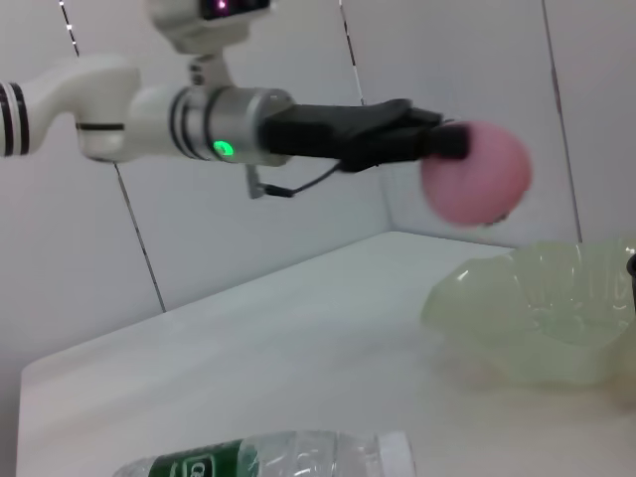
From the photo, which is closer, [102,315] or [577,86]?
[577,86]

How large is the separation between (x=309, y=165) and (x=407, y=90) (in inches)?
7.96

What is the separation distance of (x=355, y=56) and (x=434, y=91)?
0.200 metres

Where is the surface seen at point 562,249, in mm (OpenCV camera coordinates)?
(222, 9, 564)

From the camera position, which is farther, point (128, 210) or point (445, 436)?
point (128, 210)

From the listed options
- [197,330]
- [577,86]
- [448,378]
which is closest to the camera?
[448,378]

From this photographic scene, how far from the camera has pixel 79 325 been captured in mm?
873

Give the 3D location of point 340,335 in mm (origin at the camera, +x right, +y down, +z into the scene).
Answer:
(17, 101, 634)

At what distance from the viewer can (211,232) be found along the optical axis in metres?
0.931

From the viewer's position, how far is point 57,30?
813 mm

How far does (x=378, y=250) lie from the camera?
0.931 meters

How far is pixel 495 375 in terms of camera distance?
1.565 ft

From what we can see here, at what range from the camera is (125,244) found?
0.885 metres

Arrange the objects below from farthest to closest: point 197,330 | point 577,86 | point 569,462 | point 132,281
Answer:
point 132,281 > point 197,330 > point 577,86 > point 569,462

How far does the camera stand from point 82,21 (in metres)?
0.822

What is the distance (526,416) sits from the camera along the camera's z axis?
1.354 feet

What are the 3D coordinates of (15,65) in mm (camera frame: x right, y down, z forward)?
(-407, -230, 799)

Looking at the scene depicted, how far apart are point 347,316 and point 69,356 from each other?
384 millimetres

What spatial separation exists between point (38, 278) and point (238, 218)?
0.970 ft

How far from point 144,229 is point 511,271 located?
55.5cm

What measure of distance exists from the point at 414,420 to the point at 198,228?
567 mm

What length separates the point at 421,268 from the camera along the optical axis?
789 millimetres

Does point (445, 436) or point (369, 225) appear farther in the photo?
point (369, 225)
